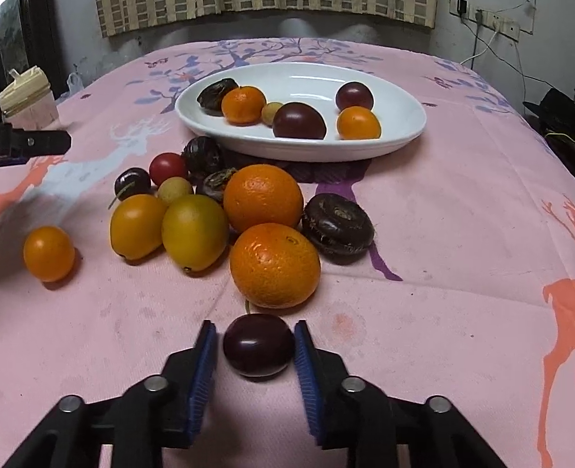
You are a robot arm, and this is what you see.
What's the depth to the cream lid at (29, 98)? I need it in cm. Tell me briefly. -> Its depth is about 24 cm.
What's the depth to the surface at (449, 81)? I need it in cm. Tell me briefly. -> About 48 cm from the camera.
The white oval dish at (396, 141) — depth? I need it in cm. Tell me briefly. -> 20 cm, roughly.
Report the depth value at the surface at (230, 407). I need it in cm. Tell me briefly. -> Somewhere near 10 cm.
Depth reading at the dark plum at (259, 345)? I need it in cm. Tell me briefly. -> Close to 11 cm.
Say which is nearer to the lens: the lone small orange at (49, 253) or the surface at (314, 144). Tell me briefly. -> The nearer one is the lone small orange at (49, 253).
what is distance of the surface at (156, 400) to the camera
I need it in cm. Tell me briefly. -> It's 6 cm away.
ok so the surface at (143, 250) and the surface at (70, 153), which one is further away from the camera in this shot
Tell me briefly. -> I think the surface at (70, 153).
